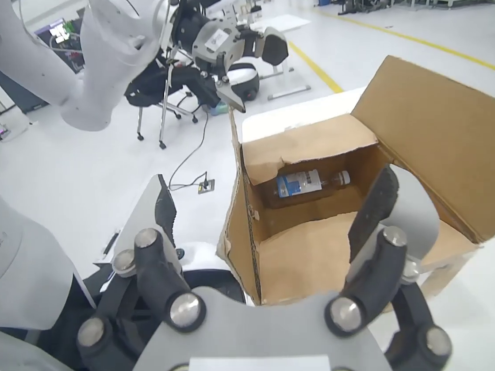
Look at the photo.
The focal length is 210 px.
| the bottle at x=293, y=185 real width | 6.7 cm |
| max dimension of the bottle at x=293, y=185 | 17.3 cm |
| depth to the cardboard box at x=483, y=159 | 20.6 cm |
